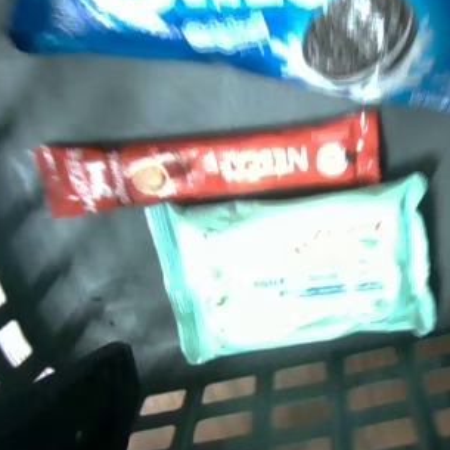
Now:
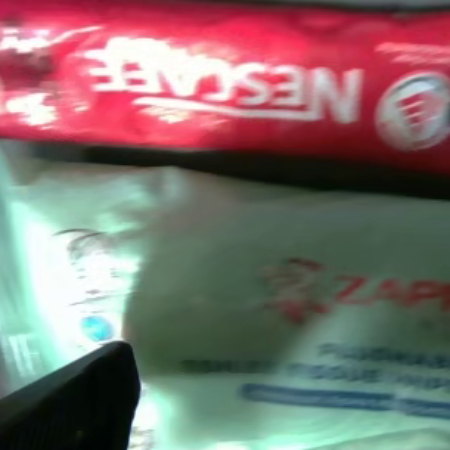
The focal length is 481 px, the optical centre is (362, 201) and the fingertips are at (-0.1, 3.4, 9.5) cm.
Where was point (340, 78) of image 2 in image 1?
[299, 152]
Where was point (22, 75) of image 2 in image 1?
[178, 172]
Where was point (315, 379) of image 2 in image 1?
[311, 281]
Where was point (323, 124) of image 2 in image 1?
[296, 171]
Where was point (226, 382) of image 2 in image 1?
[274, 290]
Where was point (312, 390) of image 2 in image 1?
[311, 287]
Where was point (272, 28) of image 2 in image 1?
[270, 138]
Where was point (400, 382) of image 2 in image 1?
[348, 275]
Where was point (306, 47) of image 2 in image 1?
[283, 143]
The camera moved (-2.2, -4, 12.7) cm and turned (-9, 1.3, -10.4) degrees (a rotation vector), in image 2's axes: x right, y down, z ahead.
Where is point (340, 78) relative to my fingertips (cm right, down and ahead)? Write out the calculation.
Match in image 1: (299, 152)
Lens distortion: small
Without the rotation = (299, 152) rotated by (9, -1.3, 10.4) degrees = (303, 62)
Parallax in x = 303 − 340 = -37 px
Pixels from centre = 303 − 362 = -59 px
Depth = (focal length × move right − pixels from centre × move ahead) / parallax = (481 × (-2.2) − (-59) × 12.7) / (-37) = (-1058.2 − (-749.3)) / (-37) = -308.9 / (-37) = 8.3 cm
Right of the camera = (x − centre x) × depth / focal length = (340 − 362) × 8.3 / 481 = -0.4 cm
Down from the camera = (y − centre y) × depth / focal length = (78 − 201) × 8.3 / 481 = -2.1 cm
From the fingertips = (right, down, depth) − fingertips = (-0.4, -2.1, 8.3) − (-0.1, 3.4, 9.5) = (-0.3, -5.5, -1.2) cm
Is that point where the fingertips would close? no
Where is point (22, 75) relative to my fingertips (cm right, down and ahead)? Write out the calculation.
Match in image 1: (178, 172)
Lens distortion: small
Without the rotation = (178, 172) rotated by (9, -1.3, 10.4) degrees = (176, 59)
Parallax in x = 176 − 22 = 154 px
Pixels from centre = 176 − 362 = -186 px
Depth = (focal length × move right − pixels from centre × move ahead) / parallax = (481 × (-2.2) − (-186) × 12.7) / 154 = (-1058.2 − (-2362.2)) / 154 = 1304 / 154 = 8.5 cm
Right of the camera = (x − centre x) × depth / focal length = (22 − 362) × 8.5 / 481 = -6.0 cm
Down from the camera = (y − centre y) × depth / focal length = (75 − 201) × 8.5 / 481 = -2.2 cm
From the fingertips = (right, down, depth) − fingertips = (-6.0, -2.2, 8.5) − (-0.1, 3.4, 9.5) = (-5.9, -5.6, -1.0) cm
Is that point where the fingertips would close? no
